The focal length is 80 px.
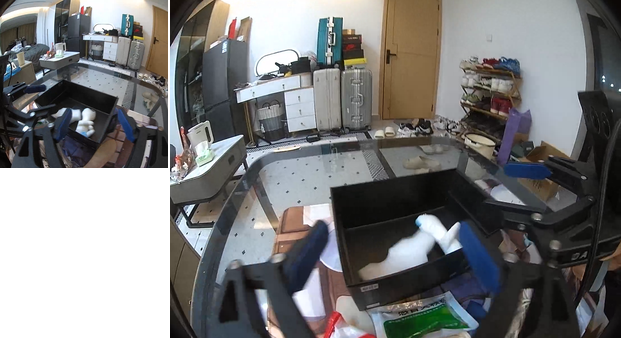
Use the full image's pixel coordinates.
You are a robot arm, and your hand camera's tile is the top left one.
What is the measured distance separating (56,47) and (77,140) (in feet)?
4.57

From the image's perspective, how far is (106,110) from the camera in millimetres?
202

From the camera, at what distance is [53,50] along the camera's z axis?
126.8 cm

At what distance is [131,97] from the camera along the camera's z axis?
0.29 meters

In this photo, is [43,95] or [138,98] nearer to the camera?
[43,95]

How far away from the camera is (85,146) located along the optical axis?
0.14 meters

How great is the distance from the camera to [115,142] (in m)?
0.14

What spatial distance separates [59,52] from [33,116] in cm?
122.6

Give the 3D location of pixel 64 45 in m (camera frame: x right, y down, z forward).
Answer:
(-0.369, -0.709, 1.311)

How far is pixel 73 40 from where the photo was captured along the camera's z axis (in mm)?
2190

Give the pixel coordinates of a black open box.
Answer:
[112,103]

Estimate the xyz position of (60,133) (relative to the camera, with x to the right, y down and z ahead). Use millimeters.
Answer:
(-25, 47, 64)

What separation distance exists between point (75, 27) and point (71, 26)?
179mm

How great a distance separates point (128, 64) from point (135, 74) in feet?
1.02

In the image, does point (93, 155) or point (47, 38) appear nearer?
point (93, 155)

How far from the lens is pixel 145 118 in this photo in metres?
0.18

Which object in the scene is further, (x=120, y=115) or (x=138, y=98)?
(x=138, y=98)

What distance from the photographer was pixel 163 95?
26.9 centimetres
